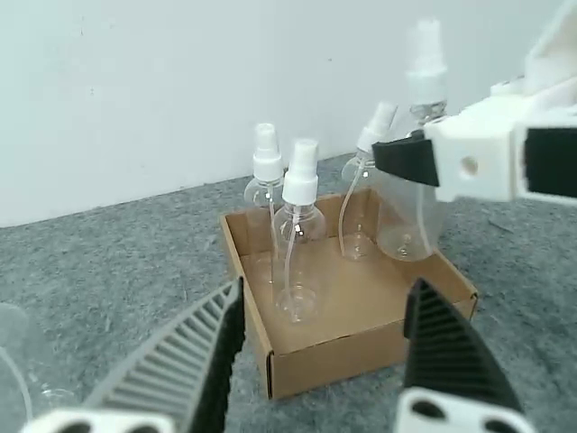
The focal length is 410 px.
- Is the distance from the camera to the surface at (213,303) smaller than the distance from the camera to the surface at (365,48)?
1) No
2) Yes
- 2) Yes
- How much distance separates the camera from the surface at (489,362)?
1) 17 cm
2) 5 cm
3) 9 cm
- 3) 9 cm
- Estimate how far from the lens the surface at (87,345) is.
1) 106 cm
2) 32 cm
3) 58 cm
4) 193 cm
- 2) 32 cm
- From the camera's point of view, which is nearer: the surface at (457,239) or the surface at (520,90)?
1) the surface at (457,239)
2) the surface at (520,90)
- 2) the surface at (520,90)
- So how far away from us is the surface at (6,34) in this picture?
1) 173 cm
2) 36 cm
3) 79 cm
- 2) 36 cm
